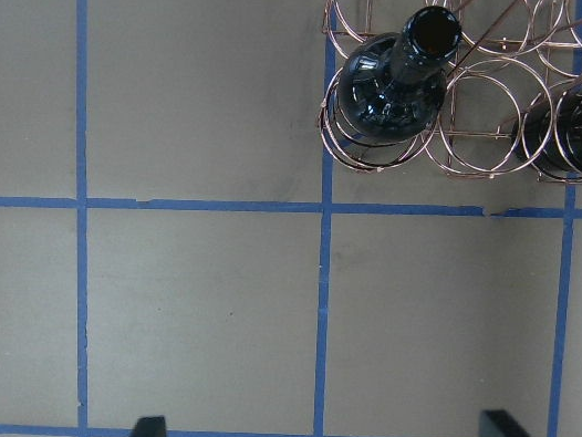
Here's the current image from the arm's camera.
Give me the range from the camera to the spot at pixel (85, 3). No need to be exact. Reply in plain English.

Roughly 50 cm from the viewpoint.

Is the spot at pixel (382, 381) at less than 29 cm from the camera?

nope

Tell me how far into the scene the spot at pixel (131, 378) sits, measured from the camera. No need to be exact. Reply in plain English.

It's roughly 52 cm from the lens.

Give the depth of the spot at pixel (264, 102) relative to the camera. No need to be exact. Reply in plain English.

The camera is 50 cm from the spot at pixel (264, 102).

Based on this photo, what's the distance between the spot at pixel (201, 377) and the spot at pixel (85, 3)? No need to be exact. Reply in plain English.

Estimated: 39 cm.

If you stretched a string from the spot at pixel (312, 8) straight to the spot at pixel (562, 428), how long would it be? No need to be exact. Reply in plain English.

Somewhere around 49 cm.

The spot at pixel (131, 378) and the spot at pixel (382, 381): distance? No need to be exact. Reply in plain English.

Just about 26 cm.

Estimate the camera's range to the spot at pixel (201, 377). No need to be exact. Reply in plain English.

52 cm.

